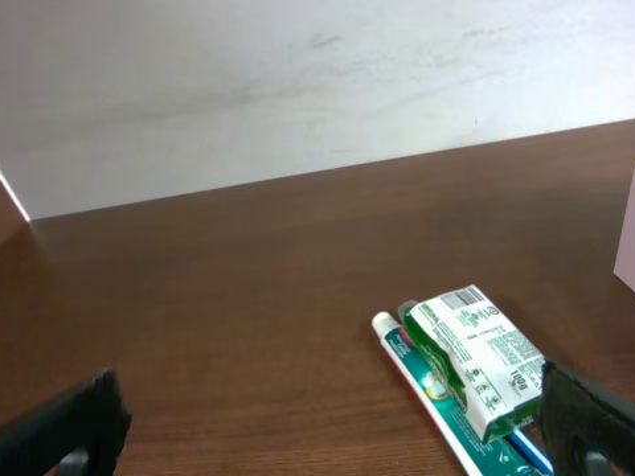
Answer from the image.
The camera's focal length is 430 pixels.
Operator: I'd like to know the width of the toothpaste box. [mm]
Robot: 52 mm.
Operator: Please report the distance between the lens and the toothpaste box. [mm]
Robot: 245 mm.
